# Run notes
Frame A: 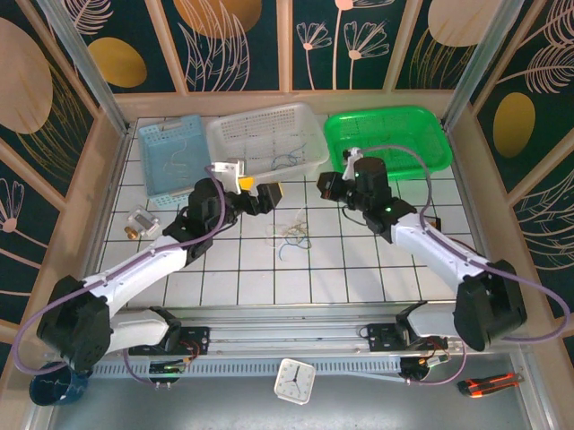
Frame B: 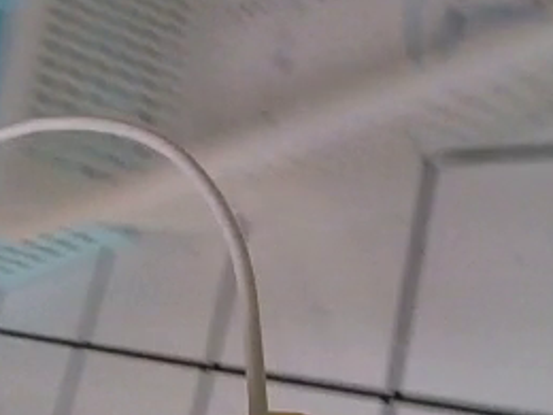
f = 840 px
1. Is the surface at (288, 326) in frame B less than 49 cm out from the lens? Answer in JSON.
{"answer": true}
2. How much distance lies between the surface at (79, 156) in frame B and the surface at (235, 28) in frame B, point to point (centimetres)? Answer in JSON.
{"answer_cm": 12.3}
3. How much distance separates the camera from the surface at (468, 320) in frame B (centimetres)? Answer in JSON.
{"answer_cm": 32.3}
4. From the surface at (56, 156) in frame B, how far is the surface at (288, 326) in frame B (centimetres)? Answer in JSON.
{"answer_cm": 13.5}
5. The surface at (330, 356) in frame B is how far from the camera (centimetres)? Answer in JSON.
{"answer_cm": 35.6}
